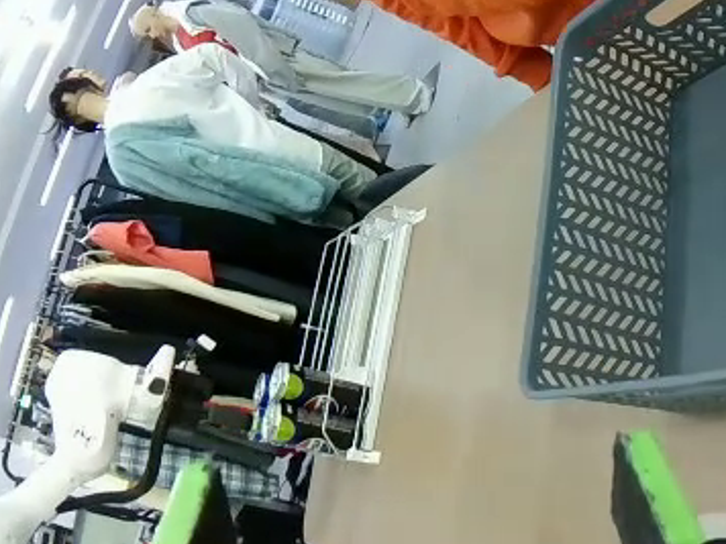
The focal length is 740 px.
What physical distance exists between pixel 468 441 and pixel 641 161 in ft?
1.204

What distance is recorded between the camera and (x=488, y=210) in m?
0.882

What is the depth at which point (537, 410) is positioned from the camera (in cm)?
67.4

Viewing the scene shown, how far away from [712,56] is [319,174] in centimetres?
126.8

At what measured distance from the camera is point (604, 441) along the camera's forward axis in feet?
1.876

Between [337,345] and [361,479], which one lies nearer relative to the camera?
[361,479]

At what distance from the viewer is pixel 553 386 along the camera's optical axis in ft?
1.591

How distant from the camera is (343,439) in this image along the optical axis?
3.541 ft

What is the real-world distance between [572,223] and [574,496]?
0.238 m

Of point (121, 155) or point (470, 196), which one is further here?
point (121, 155)

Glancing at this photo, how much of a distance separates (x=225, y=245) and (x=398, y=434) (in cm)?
95.8

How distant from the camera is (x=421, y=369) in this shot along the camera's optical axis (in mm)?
935

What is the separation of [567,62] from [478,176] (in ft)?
1.340

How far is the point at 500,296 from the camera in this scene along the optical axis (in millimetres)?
798

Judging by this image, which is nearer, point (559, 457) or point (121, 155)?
point (559, 457)

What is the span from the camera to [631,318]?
1.711ft

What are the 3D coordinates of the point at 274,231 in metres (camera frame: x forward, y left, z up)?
(1.816, 0.220, 0.099)

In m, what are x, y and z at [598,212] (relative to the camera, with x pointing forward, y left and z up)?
(0.520, -0.172, 0.042)

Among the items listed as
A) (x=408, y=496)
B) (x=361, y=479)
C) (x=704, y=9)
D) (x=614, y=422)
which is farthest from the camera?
(x=361, y=479)

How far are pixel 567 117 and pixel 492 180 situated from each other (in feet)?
1.219

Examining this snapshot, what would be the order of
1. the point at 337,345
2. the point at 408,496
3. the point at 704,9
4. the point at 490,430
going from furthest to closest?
the point at 337,345 → the point at 408,496 → the point at 490,430 → the point at 704,9

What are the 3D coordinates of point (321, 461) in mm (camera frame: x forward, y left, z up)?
(1184, 71, -310)

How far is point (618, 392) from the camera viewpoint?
42.4 centimetres
